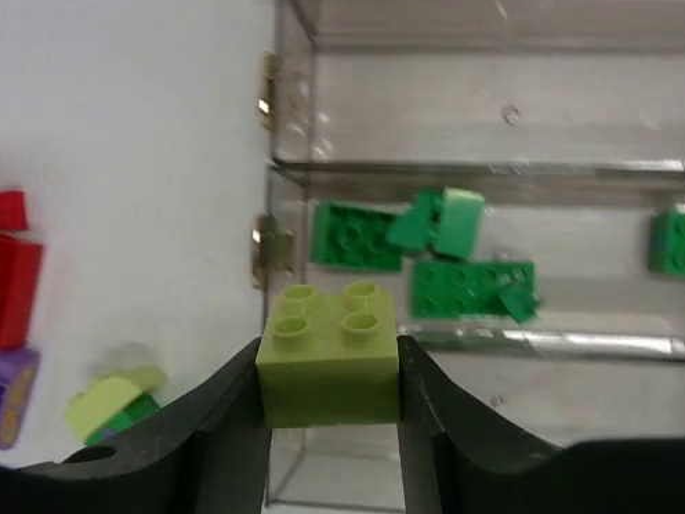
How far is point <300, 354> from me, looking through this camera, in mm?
120 mm.
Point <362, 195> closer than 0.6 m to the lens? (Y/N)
Y.
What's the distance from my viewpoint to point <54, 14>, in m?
0.332 m.
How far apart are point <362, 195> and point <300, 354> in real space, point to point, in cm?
19.2 cm.
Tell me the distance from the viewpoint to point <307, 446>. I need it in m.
0.313 m.
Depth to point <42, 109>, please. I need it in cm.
33.5 cm.
